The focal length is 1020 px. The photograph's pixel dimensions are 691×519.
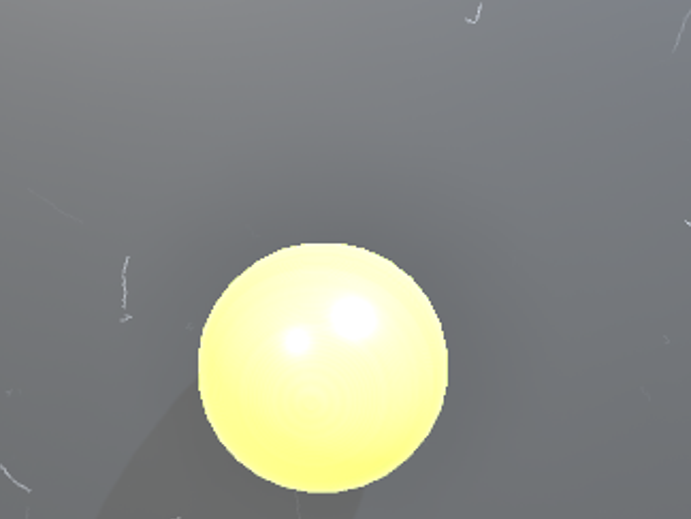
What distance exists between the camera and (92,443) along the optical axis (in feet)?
1.018

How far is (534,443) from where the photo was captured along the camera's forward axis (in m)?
0.300

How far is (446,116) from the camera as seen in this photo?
0.287 metres

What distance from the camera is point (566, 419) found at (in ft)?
0.979

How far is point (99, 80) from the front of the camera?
11.54 inches

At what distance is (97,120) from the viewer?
0.968 ft

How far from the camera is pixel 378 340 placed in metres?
0.240

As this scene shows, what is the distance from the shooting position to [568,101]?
11.18 inches
